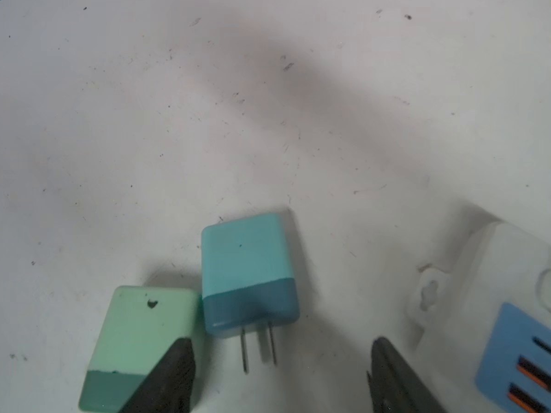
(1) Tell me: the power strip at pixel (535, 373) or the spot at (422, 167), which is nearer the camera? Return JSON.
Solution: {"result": "power strip at pixel (535, 373)"}
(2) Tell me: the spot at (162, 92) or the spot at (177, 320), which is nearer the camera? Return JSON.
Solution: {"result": "spot at (177, 320)"}
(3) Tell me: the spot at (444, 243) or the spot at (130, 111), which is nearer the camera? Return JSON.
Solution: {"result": "spot at (444, 243)"}
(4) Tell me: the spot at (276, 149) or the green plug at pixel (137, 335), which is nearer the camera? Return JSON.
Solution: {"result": "green plug at pixel (137, 335)"}
